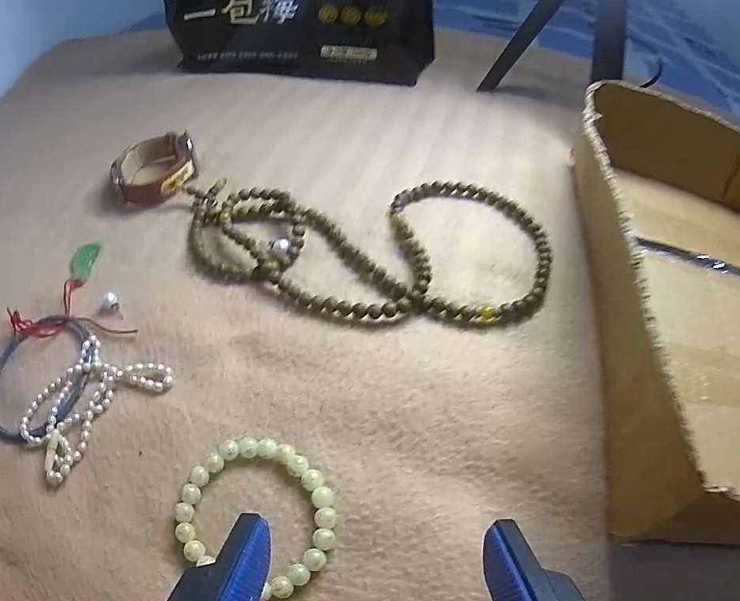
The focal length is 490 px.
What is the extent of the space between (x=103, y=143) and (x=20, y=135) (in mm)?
148

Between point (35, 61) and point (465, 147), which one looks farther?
point (35, 61)

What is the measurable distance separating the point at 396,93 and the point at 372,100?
0.024m

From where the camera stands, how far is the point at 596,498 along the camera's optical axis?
160mm

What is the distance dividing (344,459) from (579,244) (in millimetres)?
172

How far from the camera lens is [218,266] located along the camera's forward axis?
0.232 meters

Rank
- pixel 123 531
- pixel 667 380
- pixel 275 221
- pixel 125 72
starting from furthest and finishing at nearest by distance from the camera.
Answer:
pixel 125 72 > pixel 275 221 > pixel 123 531 > pixel 667 380

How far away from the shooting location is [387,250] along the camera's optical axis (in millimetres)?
243

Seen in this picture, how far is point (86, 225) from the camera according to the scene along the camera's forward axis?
0.269m

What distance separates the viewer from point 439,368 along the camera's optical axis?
19.6 cm

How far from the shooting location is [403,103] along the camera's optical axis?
350 millimetres

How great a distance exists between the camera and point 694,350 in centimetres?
19.8

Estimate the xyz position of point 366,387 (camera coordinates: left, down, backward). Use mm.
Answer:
(1, 35, -191)

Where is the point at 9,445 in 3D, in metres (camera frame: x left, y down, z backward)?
(0.170, 0.058, -0.174)

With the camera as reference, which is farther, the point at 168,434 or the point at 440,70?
the point at 440,70

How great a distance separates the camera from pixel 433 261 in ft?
0.779

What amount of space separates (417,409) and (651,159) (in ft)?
0.805

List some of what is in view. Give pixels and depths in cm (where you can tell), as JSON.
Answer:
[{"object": "pale green bead bracelet", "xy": [323, 512]}, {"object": "single pearl earring", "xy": [108, 300], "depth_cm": 22.1}, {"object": "tripod", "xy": [611, 7]}]
